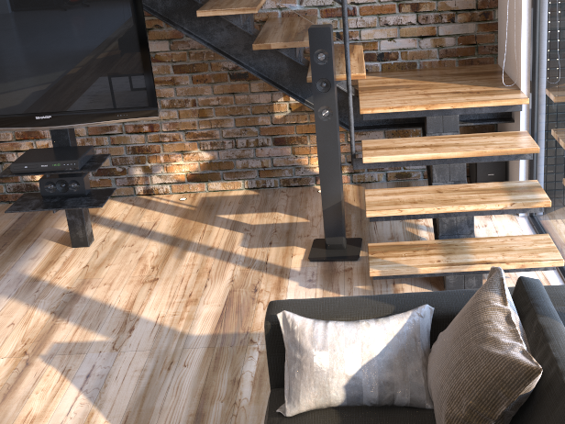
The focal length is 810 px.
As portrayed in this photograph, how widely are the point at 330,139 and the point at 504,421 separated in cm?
226

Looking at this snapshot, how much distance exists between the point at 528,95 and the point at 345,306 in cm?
229

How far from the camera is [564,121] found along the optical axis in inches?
145

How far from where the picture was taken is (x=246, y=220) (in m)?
4.89

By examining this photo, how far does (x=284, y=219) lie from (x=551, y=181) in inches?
62.6

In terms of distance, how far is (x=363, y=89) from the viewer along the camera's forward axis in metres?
4.61

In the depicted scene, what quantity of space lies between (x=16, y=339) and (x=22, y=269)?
0.80 m

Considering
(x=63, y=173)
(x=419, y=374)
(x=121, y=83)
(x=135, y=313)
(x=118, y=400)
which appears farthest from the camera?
(x=63, y=173)

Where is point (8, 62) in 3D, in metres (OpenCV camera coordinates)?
(-1.39, -0.76, 4.22)

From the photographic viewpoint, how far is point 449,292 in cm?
259

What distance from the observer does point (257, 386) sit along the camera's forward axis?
10.7ft

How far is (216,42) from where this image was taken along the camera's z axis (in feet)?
15.0

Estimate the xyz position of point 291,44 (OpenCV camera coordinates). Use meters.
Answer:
(0.04, -0.85, 4.12)

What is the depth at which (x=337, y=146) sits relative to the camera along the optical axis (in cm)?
410

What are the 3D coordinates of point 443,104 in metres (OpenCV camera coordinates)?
(0.84, -0.56, 4.18)

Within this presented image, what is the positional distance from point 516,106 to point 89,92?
88.1 inches

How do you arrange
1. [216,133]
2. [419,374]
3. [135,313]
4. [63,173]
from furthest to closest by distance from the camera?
[216,133], [63,173], [135,313], [419,374]

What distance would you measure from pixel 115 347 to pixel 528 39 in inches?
102

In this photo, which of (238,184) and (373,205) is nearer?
(373,205)

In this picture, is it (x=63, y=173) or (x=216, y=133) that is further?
(x=216, y=133)

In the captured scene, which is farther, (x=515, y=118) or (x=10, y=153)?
(x=10, y=153)

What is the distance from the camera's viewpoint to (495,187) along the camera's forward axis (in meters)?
4.01

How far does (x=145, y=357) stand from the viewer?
3538 mm
